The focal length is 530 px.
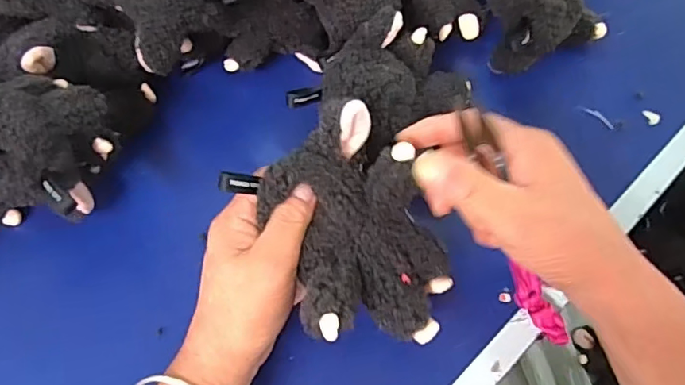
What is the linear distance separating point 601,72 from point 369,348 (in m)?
0.31

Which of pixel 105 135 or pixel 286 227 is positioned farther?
pixel 105 135

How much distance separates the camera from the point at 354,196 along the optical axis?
1.026 ft

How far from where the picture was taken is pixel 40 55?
1.268 ft

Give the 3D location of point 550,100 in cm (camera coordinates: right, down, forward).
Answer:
(17.6, -7.8, 44.5)

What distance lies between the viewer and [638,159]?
1.339 feet

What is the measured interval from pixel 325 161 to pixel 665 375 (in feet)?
0.71

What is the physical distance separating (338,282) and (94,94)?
0.730 ft

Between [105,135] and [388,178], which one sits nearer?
[388,178]

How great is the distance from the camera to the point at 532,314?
1.126 ft

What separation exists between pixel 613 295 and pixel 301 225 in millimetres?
173

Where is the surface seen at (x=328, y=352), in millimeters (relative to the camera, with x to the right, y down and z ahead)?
(-9, 105, 345)

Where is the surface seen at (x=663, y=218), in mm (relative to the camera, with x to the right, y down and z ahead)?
(488, 40, 798)

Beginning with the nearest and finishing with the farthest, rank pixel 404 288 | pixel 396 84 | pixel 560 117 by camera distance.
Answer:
pixel 404 288 → pixel 396 84 → pixel 560 117

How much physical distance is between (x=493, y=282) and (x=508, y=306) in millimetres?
18

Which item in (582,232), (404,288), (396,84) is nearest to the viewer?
(582,232)

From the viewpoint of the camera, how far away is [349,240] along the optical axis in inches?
12.20

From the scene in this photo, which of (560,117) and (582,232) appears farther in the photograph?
(560,117)

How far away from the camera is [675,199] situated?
78.5cm

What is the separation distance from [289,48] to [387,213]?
216 millimetres

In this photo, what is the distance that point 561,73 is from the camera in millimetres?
450

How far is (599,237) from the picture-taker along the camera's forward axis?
0.27m

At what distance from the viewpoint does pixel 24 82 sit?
366 mm
